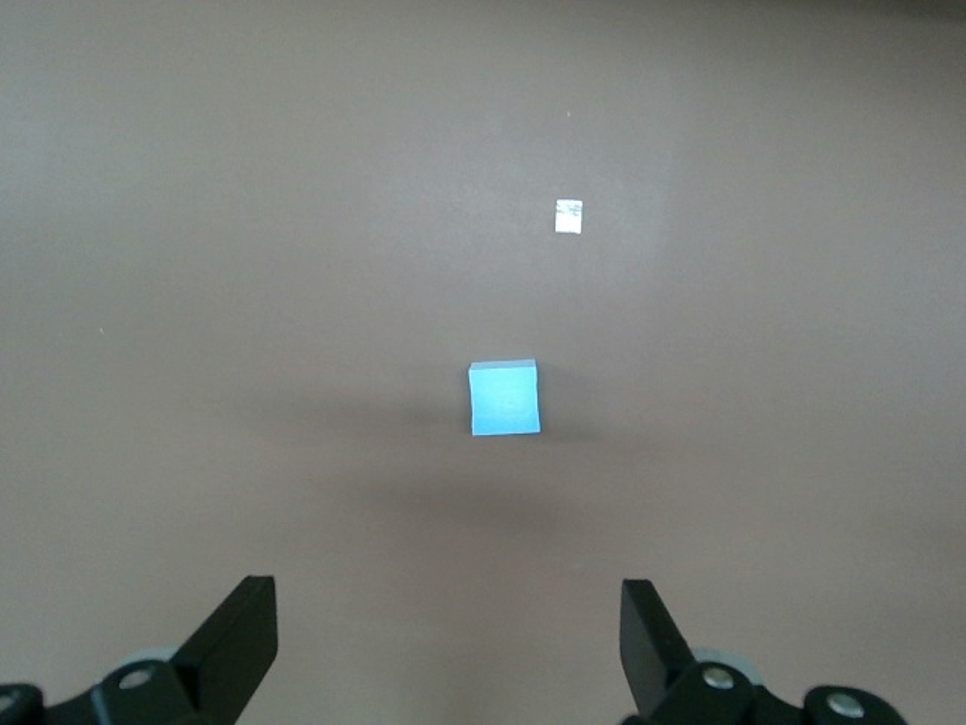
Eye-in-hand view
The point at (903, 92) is 0.0 centimeters above the work surface.
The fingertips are 41.7 centimeters off the work surface.
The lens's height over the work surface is 57.0 centimeters.
